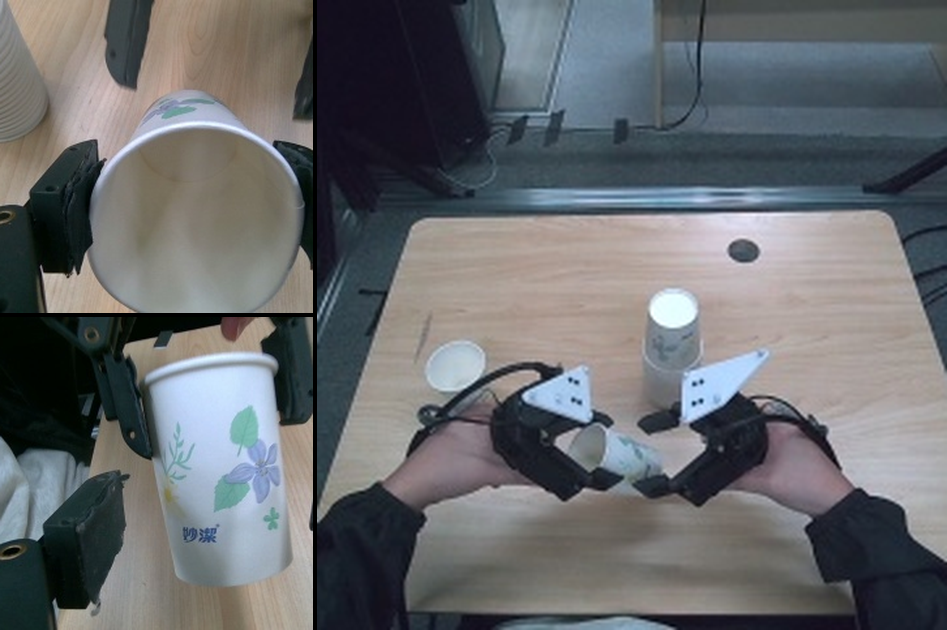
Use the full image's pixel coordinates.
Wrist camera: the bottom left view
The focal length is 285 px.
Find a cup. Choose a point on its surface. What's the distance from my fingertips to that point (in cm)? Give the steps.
Where the fingertips would meet: pixel (217, 490), depth ≈ 11.2 cm
Cup: pixel (222, 467), depth ≈ 10.1 cm
Forward = object depth − fingertip depth = 10.1 − 11.2 = -1.1 cm
Right of the fingertips ≈ 0.1 cm
Down from the fingertips ≈ -0.9 cm
Distance = √(forward² + right² + down²) = √((-1.1)² + 0.1² + (-0.9)²) = 1.4 cm
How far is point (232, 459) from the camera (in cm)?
10.0
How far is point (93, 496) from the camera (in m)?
0.080
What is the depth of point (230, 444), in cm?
9.9
